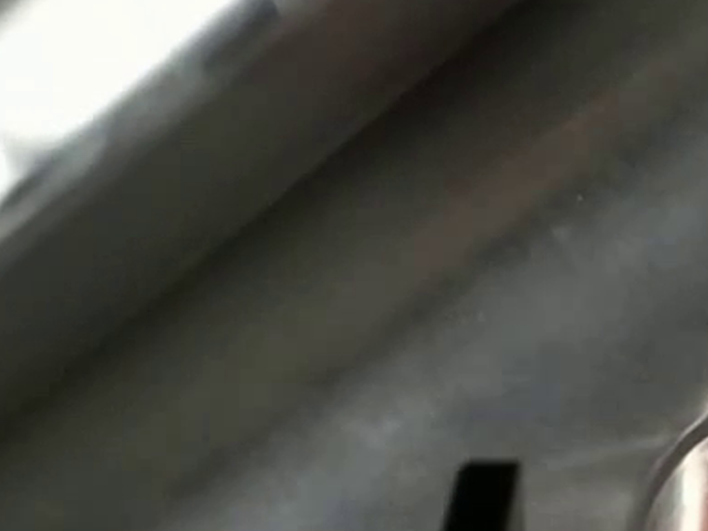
**Question:** From the camera, how far is pixel (515,442)? Round it.
**Answer:** 27cm

**Question:** How much distance separates the camera from pixel (396,123)? Round it.
**Answer:** 26cm

**Question:** Any idea how far pixel (396,123) is from pixel (495,301)? Round it.
**Answer:** 4cm

**Question:** What's the z-distance of pixel (301,475) from the camera? Round it.
**Answer:** 28cm

**Question:** how far away is pixel (515,442) from pixel (333,462)
Round it.
**Answer:** 4cm

**Question:** Can you tell if pixel (488,92) is more than 10cm away from the camera? Return a boolean.
**Answer:** true

**Question:** distance from camera to pixel (495,301)? Round it.
**Answer:** 27cm

